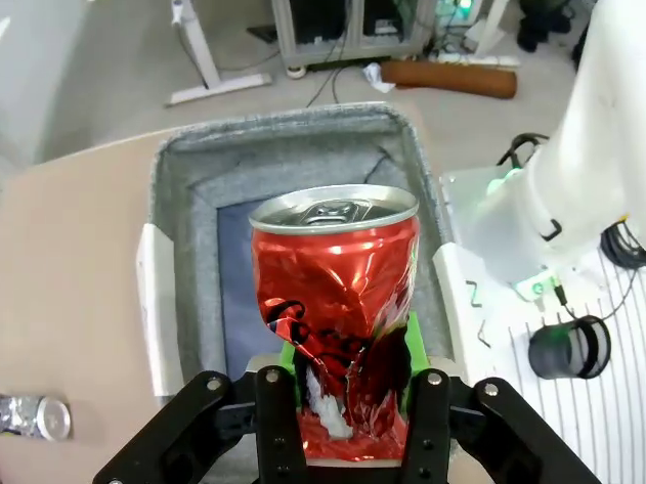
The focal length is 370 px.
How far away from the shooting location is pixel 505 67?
4.984ft

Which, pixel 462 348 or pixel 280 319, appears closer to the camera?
pixel 280 319

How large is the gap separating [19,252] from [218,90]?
1.258 m

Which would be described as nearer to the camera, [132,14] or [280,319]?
[280,319]

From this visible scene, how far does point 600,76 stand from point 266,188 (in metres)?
0.317

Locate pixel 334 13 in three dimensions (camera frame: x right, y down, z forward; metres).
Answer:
(0.042, -0.865, 1.226)

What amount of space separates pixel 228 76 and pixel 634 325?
165.2 centimetres

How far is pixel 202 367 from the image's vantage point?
306 mm

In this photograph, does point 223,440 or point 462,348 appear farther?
point 462,348

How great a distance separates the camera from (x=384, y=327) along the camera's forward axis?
10.9cm

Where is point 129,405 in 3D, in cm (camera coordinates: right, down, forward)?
(-19.6, 16.5, 31.5)

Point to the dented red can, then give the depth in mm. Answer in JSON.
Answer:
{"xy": [335, 302], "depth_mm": 102}

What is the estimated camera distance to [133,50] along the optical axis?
5.255 feet

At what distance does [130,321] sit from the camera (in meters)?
0.343

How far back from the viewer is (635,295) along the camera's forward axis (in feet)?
1.559

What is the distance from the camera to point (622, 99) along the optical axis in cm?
18.3

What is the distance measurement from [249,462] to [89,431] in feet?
0.633

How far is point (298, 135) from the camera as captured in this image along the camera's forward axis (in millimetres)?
320
